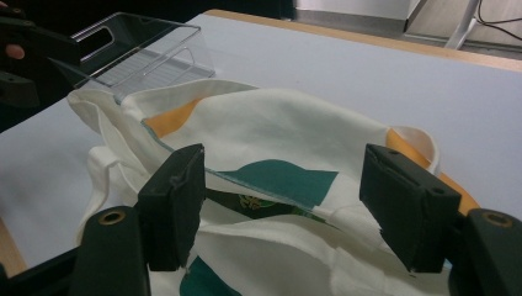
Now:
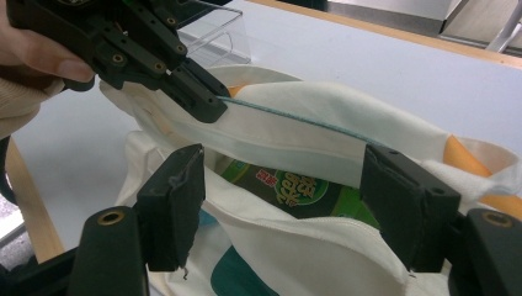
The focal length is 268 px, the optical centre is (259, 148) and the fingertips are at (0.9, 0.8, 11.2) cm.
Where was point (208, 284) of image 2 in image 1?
[177, 292]
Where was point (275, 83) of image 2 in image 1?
[230, 93]
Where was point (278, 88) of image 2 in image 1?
[233, 98]
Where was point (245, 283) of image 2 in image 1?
[213, 288]
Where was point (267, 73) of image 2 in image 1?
[229, 84]
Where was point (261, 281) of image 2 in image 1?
[227, 286]
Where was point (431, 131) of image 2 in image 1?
[373, 126]
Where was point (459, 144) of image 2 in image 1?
[398, 137]
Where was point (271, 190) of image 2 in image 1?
[235, 196]
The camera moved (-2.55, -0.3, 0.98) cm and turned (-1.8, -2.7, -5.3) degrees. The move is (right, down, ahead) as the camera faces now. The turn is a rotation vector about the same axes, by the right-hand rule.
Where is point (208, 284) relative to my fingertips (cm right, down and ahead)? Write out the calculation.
In image 1: (177, 292)
Lens distortion: small
Without the rotation = (177, 292) rotated by (1.8, 2.7, 5.3) degrees = (180, 272)
Parallax in x = 180 - 208 = -28 px
Pixels from centre = 180 - 259 = -79 px
Depth = (focal length · move right - pixels from centre · move ahead) / parallax = (268 · (-2.55) - (-79) · 0.98) / (-28) = (-683.4 - (-77.42)) / (-28) = -605.98 / (-28) = 21.6 cm
Right of the camera = (x - centre x) · depth / focal length = (208 - 259) · 21.6 / 268 = -4.1 cm
Down from the camera = (y - centre y) · depth / focal length = (284 - 148) · 21.6 / 268 = 11.0 cm
Offset = (right, down, depth) - fingertips = (-4.1, 11.0, 21.6) - (0.9, 0.8, 11.2) = (-5.0, 10.2, 10.4) cm
Between the fingers? no
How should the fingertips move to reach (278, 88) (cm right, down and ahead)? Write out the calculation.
In image 1: (233, 98)
Lens distortion: small
Without the rotation = (233, 98) rotated by (1.8, 2.7, 5.3) degrees = (251, 88)
Parallax in x = 251 - 278 = -27 px
Pixels from centre = 251 - 259 = -8 px
Depth = (focal length · move right - pixels from centre · move ahead) / parallax = (268 · (-2.55) - (-8) · 0.98) / (-27) = (-683.4 - (-7.84)) / (-27) = -675.56 / (-27) = 25.0 cm
Right of the camera = (x - centre x) · depth / focal length = (278 - 259) · 25.0 / 268 = 1.8 cm
Down from the camera = (y - centre y) · depth / focal length = (88 - 148) · 25.0 / 268 = -5.6 cm
Offset = (right, down, depth) - fingertips = (1.8, -5.6, 25.0) - (0.9, 0.8, 11.2) = (0.9, -6.4, 13.8) cm
Between the fingers? no
